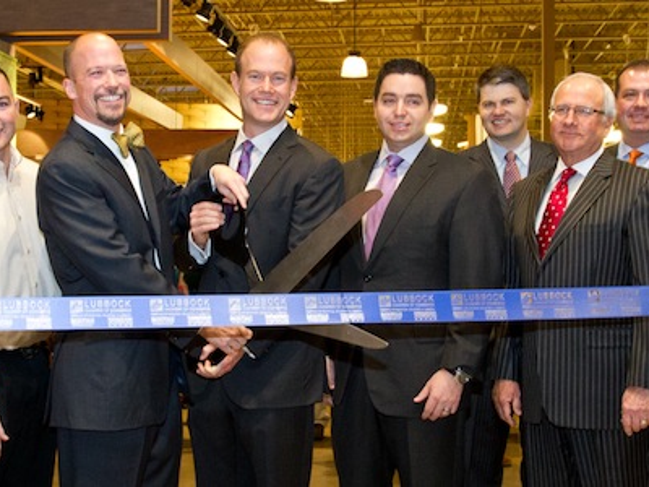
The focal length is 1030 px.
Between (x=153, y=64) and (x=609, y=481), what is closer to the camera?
(x=609, y=481)

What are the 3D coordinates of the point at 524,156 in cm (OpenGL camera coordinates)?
(84, 36, -435)

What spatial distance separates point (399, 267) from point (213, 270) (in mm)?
572

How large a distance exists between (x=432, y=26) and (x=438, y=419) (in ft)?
55.2

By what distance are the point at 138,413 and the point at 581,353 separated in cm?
135

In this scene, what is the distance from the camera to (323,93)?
2736 cm

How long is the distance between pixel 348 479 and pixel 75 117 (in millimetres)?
1376

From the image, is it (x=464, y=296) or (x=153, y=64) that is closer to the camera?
(x=464, y=296)

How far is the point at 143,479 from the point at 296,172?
988 millimetres

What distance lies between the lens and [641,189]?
3136mm

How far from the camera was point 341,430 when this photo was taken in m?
3.24

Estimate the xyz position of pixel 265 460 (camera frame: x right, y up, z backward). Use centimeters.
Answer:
(-17, -62, -297)

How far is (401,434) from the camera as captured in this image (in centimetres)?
315

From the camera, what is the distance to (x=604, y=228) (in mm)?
3132

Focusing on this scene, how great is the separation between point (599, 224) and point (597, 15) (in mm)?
17300

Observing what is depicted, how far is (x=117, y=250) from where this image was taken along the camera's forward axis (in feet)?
9.01

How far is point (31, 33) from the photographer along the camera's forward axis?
7.80 metres

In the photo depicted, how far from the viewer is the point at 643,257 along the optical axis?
309 centimetres

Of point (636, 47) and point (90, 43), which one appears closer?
point (90, 43)

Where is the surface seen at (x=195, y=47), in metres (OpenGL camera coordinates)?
(-2.64, 4.00, -21.16)

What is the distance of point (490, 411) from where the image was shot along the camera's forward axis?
3.88 metres
